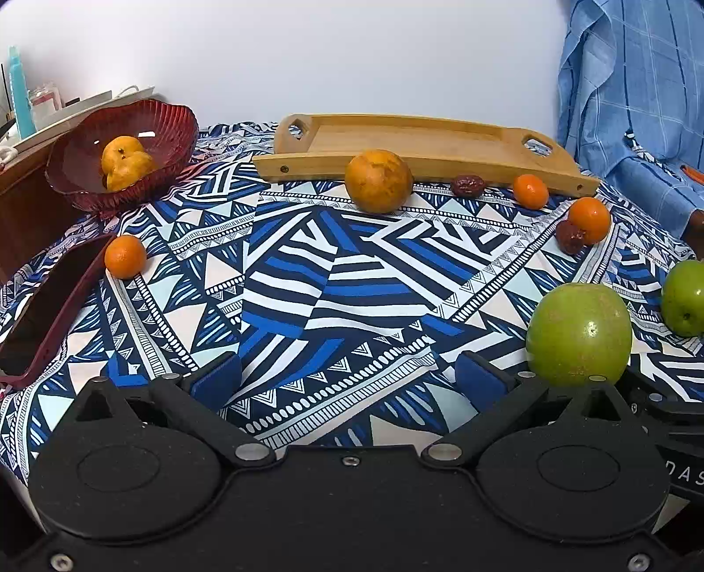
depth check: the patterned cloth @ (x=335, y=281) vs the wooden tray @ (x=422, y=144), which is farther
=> The wooden tray.
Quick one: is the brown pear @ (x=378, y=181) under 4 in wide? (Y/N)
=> Y.
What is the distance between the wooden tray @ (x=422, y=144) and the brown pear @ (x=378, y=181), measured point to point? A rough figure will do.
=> ~21 cm.
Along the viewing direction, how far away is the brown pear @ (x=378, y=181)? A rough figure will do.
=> ~23 cm.
